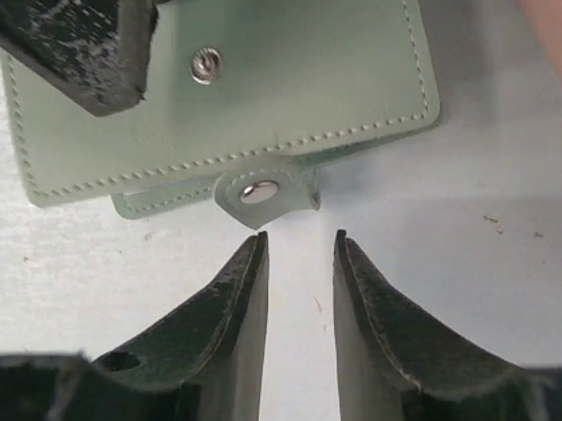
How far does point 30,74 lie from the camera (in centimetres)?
14.4

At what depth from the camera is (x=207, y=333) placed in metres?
0.087

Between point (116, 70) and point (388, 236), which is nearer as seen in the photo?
point (116, 70)

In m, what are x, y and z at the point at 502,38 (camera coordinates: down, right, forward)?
(-0.051, 0.066, 0.166)

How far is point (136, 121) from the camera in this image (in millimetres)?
142

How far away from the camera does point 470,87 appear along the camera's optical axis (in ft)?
0.558

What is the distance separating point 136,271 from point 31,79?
0.072m

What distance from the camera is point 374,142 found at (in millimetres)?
176

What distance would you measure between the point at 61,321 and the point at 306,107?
117 mm

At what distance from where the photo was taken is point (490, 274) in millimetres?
185

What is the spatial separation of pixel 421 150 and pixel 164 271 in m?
0.091

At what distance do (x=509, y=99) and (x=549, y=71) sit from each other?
0.047ft

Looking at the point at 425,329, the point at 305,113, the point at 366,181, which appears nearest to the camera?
the point at 425,329

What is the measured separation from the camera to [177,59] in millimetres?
140

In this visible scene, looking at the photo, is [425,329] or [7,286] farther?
[7,286]

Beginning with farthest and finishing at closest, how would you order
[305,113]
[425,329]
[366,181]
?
[366,181] → [305,113] → [425,329]

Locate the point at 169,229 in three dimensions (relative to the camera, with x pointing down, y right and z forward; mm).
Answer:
(6, -35, 186)

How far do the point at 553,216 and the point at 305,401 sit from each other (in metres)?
0.102

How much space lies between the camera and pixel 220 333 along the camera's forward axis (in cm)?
8.7

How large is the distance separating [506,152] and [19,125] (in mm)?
137

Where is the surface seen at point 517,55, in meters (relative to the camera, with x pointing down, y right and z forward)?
(-0.046, 0.070, 0.167)

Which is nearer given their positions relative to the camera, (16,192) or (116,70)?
(116,70)

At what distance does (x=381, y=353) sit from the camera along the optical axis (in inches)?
3.06
